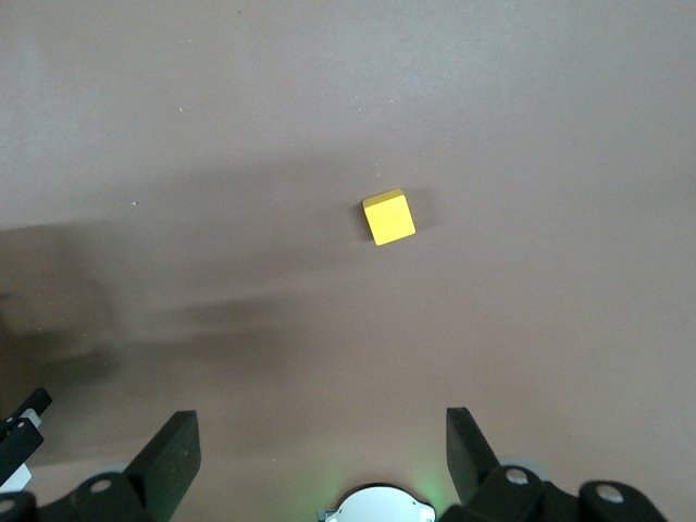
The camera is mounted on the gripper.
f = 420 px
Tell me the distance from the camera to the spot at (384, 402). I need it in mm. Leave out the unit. 641
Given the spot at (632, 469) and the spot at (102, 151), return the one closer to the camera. spot at (102, 151)
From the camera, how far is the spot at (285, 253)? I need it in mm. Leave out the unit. 559
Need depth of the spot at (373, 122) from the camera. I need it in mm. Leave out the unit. 502
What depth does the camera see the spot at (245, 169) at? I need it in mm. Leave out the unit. 520
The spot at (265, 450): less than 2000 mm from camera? yes
